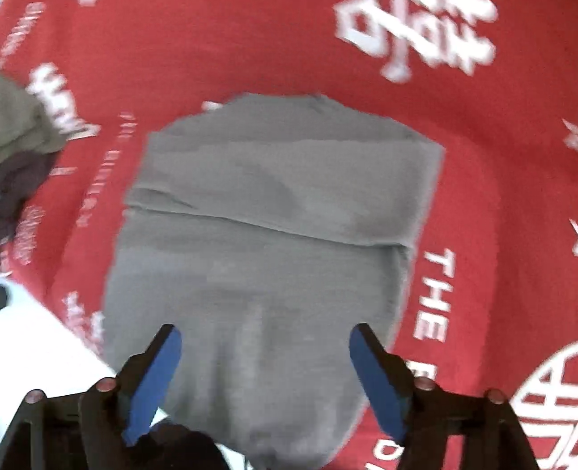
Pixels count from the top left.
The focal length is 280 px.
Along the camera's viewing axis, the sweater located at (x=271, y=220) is 13.0 inches out.
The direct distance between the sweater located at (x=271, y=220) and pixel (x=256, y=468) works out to 12.7 inches.
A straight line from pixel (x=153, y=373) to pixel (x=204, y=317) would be 9.8 inches long.
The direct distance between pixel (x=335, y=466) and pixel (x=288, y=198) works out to 13.6 inches.
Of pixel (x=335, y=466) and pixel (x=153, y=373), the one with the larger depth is pixel (x=335, y=466).
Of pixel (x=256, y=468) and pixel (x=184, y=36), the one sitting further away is pixel (x=184, y=36).
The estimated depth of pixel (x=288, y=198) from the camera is 12.9 inches.
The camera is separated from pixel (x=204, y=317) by 12.4 inches.
